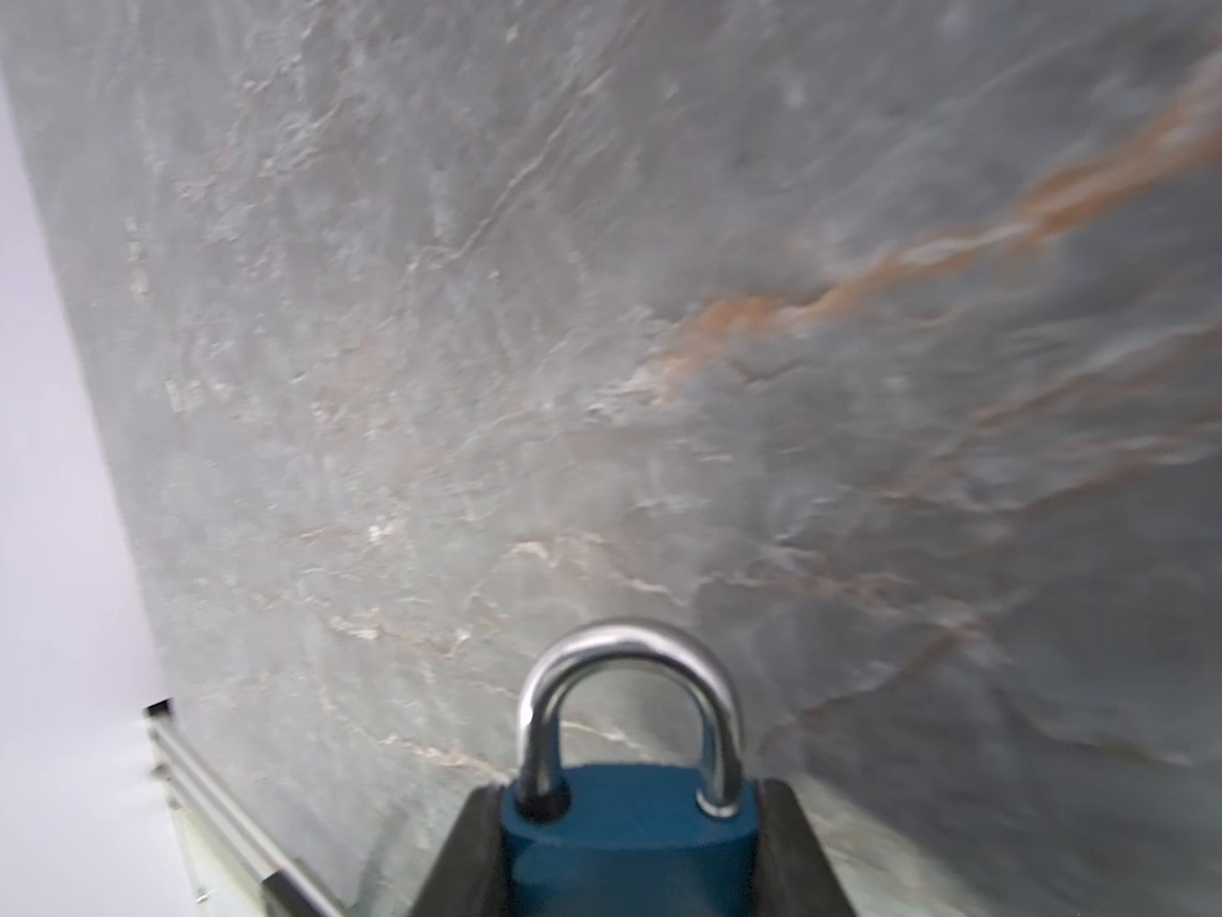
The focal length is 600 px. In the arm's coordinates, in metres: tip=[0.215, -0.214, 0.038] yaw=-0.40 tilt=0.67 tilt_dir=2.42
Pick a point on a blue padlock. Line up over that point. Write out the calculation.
Blue padlock: pixel (629, 855)
Spot straight below the gripper: (609, 831)
Gap right in the image ≈ 0.011 m
Gap up in the image ≈ 0.011 m, ignoring height (the point only appears below the landing spot because of the viewpoint)
Image right, in the arm's axes = (cos(yaw), sin(yaw)) = (cos(-0.40), sin(-0.40)) = (0.921, -0.389)
Image up, in the arm's axes = (-sin(yaw), cos(yaw)) = (0.389, 0.921)
Move = gap right × image right + gap up × image up = 0.011 × (0.921, -0.389) + 0.011 × (0.389, 0.921) = (0.014, 0.006) m
Goal = tip + move = (0.215, -0.214) + (0.014, 0.006) = (0.229, -0.208) m
Length of the move = √(0.014² + 0.006²) = 0.015 m
Lined up to begin with (within 0.02 m)? 0.015 < 0.02, so yes
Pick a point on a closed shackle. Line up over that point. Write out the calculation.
Closed shackle: pixel (629, 646)
Spot straight below the gripper: (609, 831)
Gap right in the image ≈ 0.005 m
Gap up in the image ≈ 0.034 m
Image right, in the arm's axes = (cos(yaw), sin(yaw)) = (cos(-0.40), sin(-0.40)) = (0.921, -0.389)
Image up, in the arm's axes = (-sin(yaw), cos(yaw)) = (0.389, 0.921)
Move = gap right × image right + gap up × image up = 0.005 × (0.921, -0.389) + 0.034 × (0.389, 0.921) = (0.018, 0.029) m
Goal = tip + move = (0.215, -0.214) + (0.018, 0.029) = (0.233, -0.185) m
Length of the move = √(0.018² + 0.029²) = 0.034 m
Lined up to begin with (within 0.02 m)? 0.034 ≥ 0.02, so no
